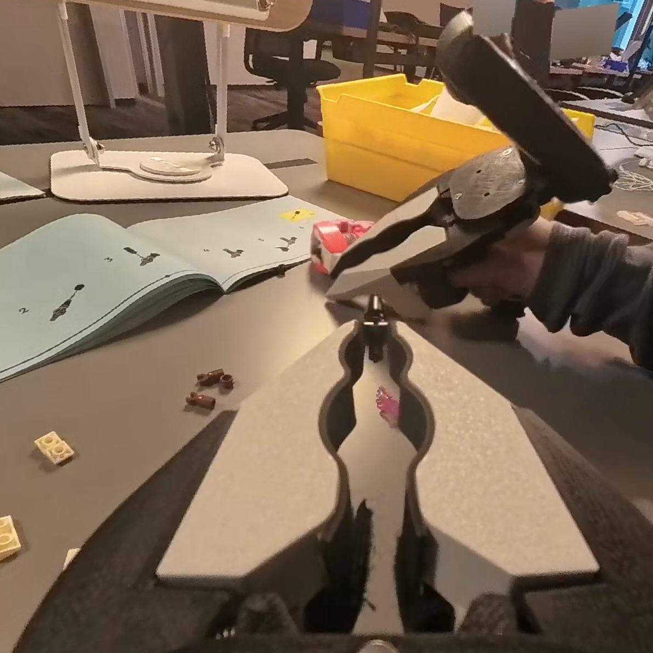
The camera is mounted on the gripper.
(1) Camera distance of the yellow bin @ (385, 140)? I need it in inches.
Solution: Estimated at 20.3 inches.
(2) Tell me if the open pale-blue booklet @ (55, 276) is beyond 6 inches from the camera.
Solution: yes
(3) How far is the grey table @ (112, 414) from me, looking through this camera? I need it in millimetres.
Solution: It's 230 millimetres away.
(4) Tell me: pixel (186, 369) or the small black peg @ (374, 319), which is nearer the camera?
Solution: The small black peg @ (374, 319) is nearer the lens.
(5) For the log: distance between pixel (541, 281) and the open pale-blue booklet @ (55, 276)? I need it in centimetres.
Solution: Around 31.5 centimetres, point to point.
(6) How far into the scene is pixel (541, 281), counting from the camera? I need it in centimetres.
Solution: That's 28.1 centimetres.
